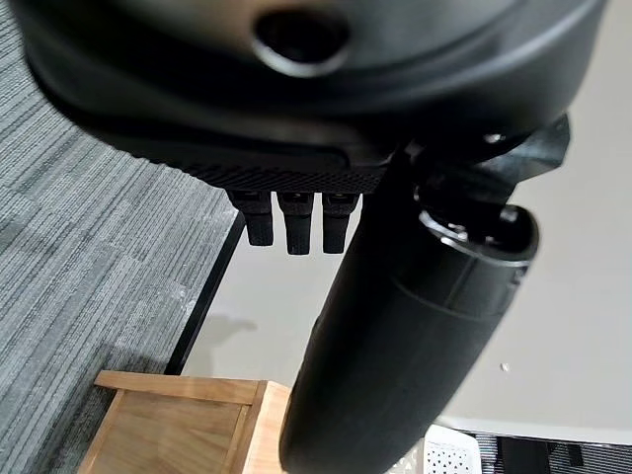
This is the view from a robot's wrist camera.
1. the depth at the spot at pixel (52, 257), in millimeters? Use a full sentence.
Looking through the camera, the spot at pixel (52, 257) is about 632 mm away.
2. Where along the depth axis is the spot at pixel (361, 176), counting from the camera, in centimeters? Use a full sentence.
The depth of the spot at pixel (361, 176) is 8.2 cm.
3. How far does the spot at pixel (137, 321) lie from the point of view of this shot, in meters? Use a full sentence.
The estimated depth of the spot at pixel (137, 321) from the camera is 0.725 m.
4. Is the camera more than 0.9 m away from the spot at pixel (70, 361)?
No
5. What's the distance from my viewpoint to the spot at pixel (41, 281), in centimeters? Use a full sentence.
The distance from the camera to the spot at pixel (41, 281) is 60.9 cm.
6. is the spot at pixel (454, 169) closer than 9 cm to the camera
Yes
